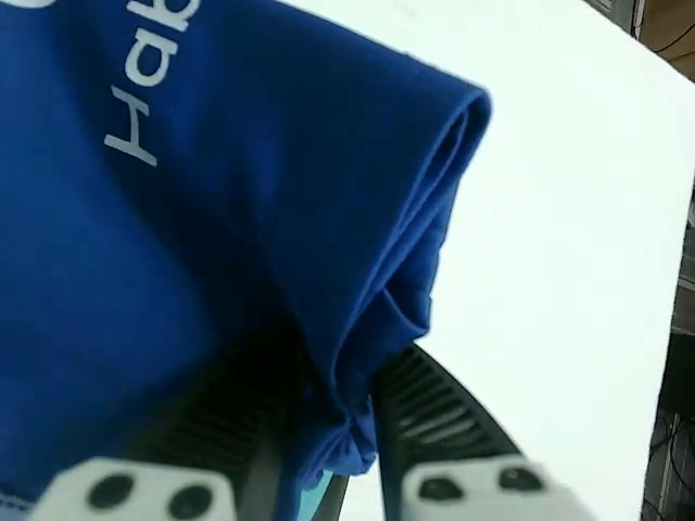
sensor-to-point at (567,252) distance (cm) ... 29
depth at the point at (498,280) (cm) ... 27
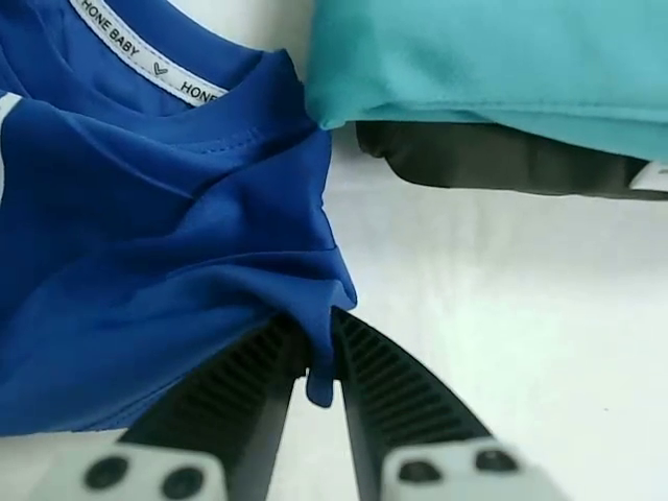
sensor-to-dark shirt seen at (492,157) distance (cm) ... 14
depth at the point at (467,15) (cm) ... 11
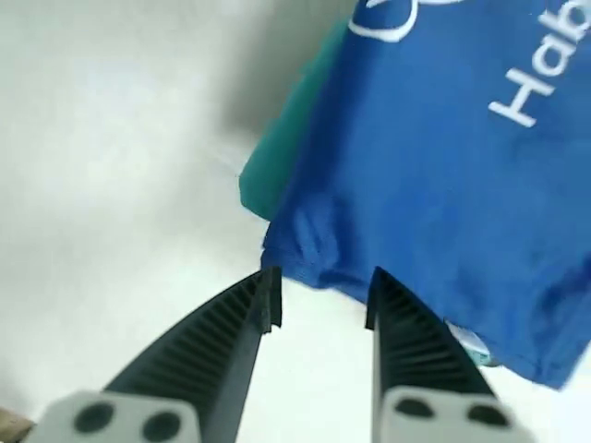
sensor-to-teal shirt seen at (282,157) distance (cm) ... 17
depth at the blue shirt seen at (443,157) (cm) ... 16
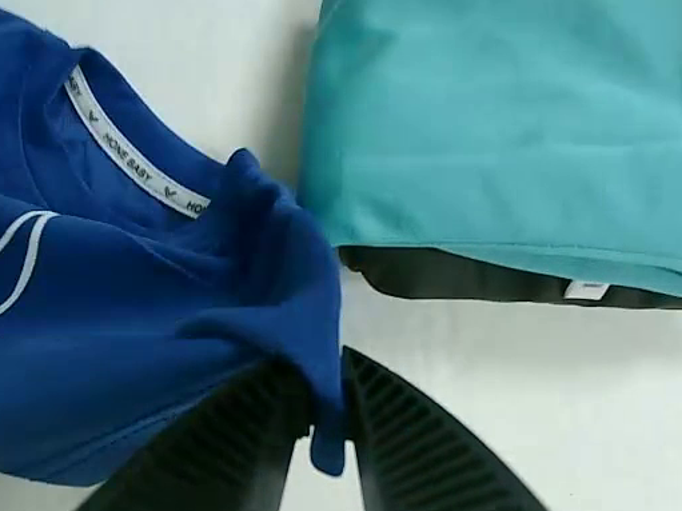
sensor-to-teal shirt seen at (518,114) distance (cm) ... 20
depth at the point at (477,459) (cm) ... 9
